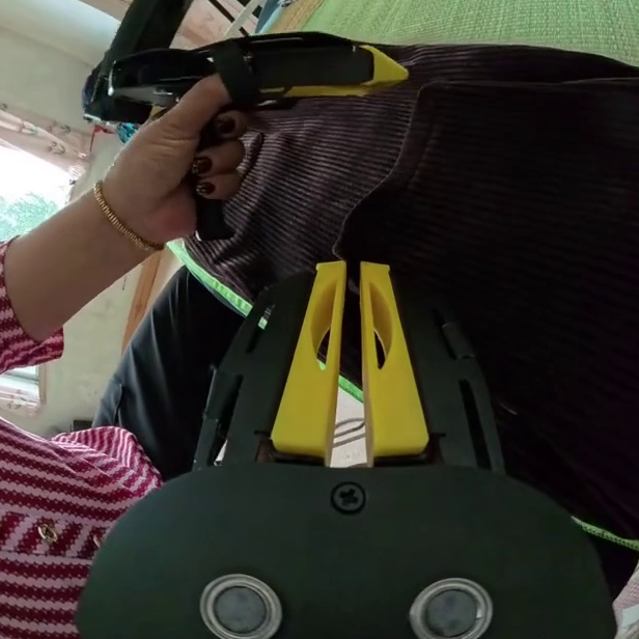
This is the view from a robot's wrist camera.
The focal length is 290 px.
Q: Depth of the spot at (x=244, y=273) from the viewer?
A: 0.378 m
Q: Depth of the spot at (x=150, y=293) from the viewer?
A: 3.412 m
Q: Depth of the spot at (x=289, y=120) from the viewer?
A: 0.403 m
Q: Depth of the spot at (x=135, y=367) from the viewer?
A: 0.487 m
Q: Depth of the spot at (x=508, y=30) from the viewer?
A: 0.177 m
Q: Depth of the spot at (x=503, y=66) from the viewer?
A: 0.167 m
